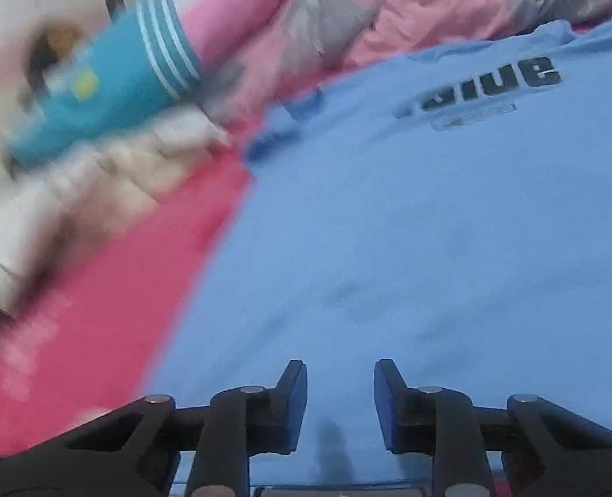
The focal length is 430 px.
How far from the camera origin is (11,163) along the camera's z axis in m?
0.814

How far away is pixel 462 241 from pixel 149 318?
0.270 metres

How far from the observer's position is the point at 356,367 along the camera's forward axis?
0.702 feet

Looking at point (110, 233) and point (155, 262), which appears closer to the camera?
point (155, 262)

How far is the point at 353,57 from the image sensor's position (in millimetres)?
629

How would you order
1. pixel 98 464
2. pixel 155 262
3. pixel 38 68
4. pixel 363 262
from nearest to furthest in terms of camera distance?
pixel 98 464, pixel 363 262, pixel 155 262, pixel 38 68

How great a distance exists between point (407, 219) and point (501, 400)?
0.507ft

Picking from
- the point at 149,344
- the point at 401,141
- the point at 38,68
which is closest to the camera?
the point at 149,344

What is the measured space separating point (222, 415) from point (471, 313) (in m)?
0.153

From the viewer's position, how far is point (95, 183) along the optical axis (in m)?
0.582

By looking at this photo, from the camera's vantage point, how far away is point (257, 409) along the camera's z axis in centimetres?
9.7

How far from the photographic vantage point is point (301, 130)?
1.693 ft

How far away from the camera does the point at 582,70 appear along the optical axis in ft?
1.066

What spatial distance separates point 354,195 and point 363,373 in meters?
0.173

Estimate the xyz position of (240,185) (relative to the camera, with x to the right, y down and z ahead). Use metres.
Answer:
(-0.077, -0.074, 0.502)

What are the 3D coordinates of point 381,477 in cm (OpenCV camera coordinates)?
(3.0, 9.4, 16.0)

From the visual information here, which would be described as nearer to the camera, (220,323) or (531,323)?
(531,323)

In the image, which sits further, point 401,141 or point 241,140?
point 241,140

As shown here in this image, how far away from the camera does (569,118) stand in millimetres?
285

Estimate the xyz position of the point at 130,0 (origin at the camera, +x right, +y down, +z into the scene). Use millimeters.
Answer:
(-869, -1199, 1732)

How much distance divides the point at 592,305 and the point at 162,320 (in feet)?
1.041

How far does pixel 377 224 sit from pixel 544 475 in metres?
0.251

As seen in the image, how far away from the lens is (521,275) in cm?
20.3
